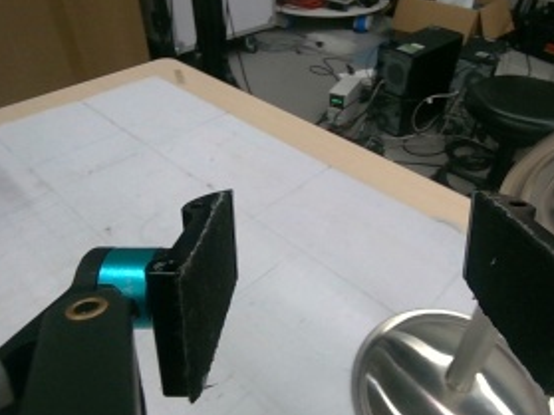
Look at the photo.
### From where the camera stands, is the spot at (290,58) or the spot at (141,70) closer?
spot at (141,70)

### From where the camera stands, is the spot at (469,22) or the spot at (455,219) closer?
spot at (455,219)

### From where the camera stands, is the spot at (304,368) or the spot at (396,195) closer?
spot at (304,368)

### Tell me the distance between the camera and the spot at (191,38). Report lengths in metres. Roughly is fine.
2.07

### How far is the spot at (396,195) located from the spot at (191,38)? Report lengths in metres. Roughly is fine.
1.84

### What's the straight distance from the spot at (141,70) over to the spot at (469,22)? Report lengths in metres. Roughly is fine.
2.06

